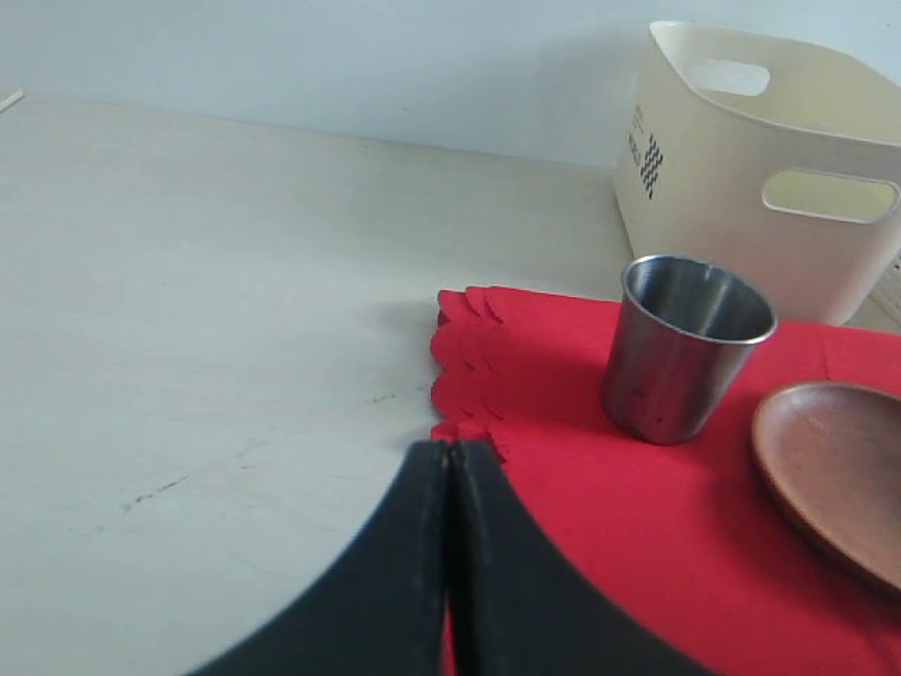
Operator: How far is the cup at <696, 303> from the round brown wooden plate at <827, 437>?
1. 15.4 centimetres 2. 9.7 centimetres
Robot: 2. 9.7 centimetres
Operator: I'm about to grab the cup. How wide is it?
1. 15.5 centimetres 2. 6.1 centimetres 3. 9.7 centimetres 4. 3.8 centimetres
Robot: 2. 6.1 centimetres
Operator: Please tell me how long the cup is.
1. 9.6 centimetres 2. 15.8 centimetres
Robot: 1. 9.6 centimetres
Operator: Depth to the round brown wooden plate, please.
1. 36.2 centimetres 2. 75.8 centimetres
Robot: 1. 36.2 centimetres
